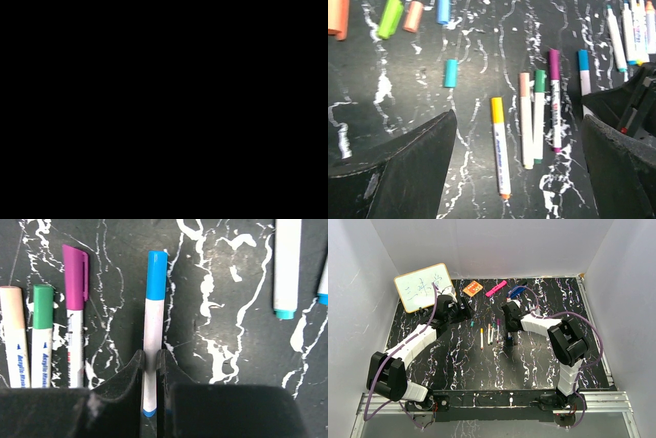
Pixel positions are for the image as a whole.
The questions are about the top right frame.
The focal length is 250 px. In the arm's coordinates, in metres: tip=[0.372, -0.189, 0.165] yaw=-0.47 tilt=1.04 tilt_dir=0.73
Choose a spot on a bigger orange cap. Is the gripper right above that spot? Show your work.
Bigger orange cap: at (332, 9)
Where the gripper would land: (447, 111)
Offset right in the picture ≈ -0.107 m
Offset up in the picture ≈ 0.088 m
Picture right, in the arm's axes = (cos(yaw), sin(yaw)) = (cos(-0.47), sin(-0.47)) = (0.892, -0.453)
Picture up, in the arm's axes = (-sin(yaw), cos(yaw)) = (0.453, 0.892)
Move = offset right × picture right + offset up × picture up = -0.107 × (0.892, -0.453) + 0.088 × (0.453, 0.892) = (-0.056, 0.127) m
Goal = tip + move = (0.372, -0.189) + (-0.056, 0.127) = (0.316, -0.062) m
Distance to move = √((-0.056)² + 0.127²) = 0.139 m
Lined up (within 0.02 m)? 0.139 ≥ 0.02, so no
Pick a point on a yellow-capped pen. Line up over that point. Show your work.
Yellow-capped pen: at (500, 147)
Where the gripper would land: (447, 111)
Offset right in the picture ≈ 0.060 m
Offset up in the picture ≈ -0.043 m
Picture right, in the arm's axes = (cos(yaw), sin(yaw)) = (cos(-0.47), sin(-0.47)) = (0.892, -0.453)
Picture up, in the arm's axes = (-sin(yaw), cos(yaw)) = (0.453, 0.892)
Move = offset right × picture right + offset up × picture up = 0.060 × (0.892, -0.453) + (-0.043) × (0.453, 0.892) = (0.034, -0.066) m
Goal = tip + move = (0.372, -0.189) + (0.034, -0.066) = (0.406, -0.255) m
Distance to move = √(0.034² + (-0.066)²) = 0.074 m
Lined up to begin with (within 0.02 m)? 0.074 ≥ 0.02, so no
